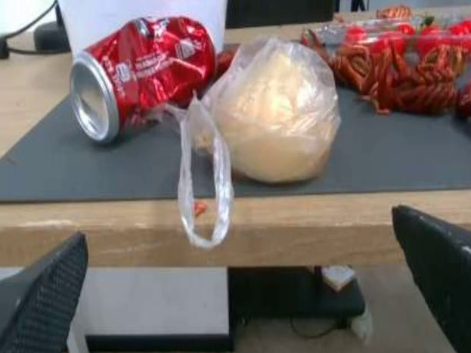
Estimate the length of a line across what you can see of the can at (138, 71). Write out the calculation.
True span ≈ 14.3 cm
Edges: (72, 103), (211, 38)
Apparent span = √((211 - 72)² + (103 - 38)²) = 153 px
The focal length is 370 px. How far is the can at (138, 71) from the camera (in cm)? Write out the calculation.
Depth = focal length × true span / apparent span = 370 × 14.3 / 153 = 34.6 cm
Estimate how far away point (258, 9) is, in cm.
69.9
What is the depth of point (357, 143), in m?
0.292
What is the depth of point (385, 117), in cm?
32.6
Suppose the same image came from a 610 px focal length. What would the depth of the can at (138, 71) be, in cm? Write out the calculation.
Depth = focal length × true span / apparent span = 610 × 14.3 / 153 = 57.0 cm
